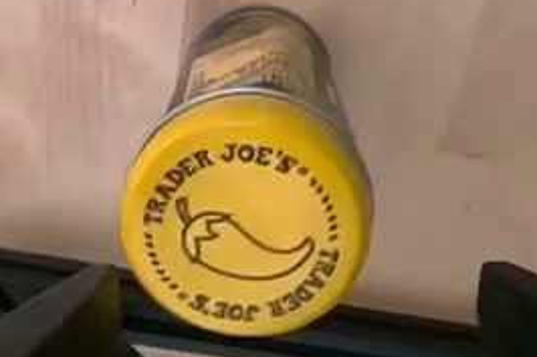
A grasp on the yellow lid requires a jaw opening of about 0.046 m.
